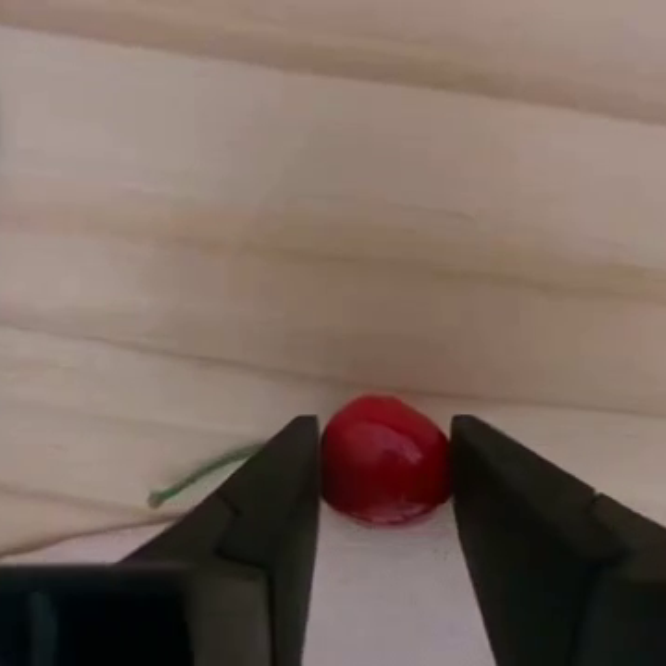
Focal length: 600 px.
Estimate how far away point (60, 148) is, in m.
0.111
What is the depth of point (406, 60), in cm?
10.1
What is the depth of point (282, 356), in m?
0.119
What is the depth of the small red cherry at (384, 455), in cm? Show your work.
True size ≈ 2.2 cm
Endpoints: (384, 394), (384, 524)
Apparent size = 524 − 394 = 130 px
Depth = focal length × true size / apparent size = 600 × 2.2 / 130 = 10.2 cm
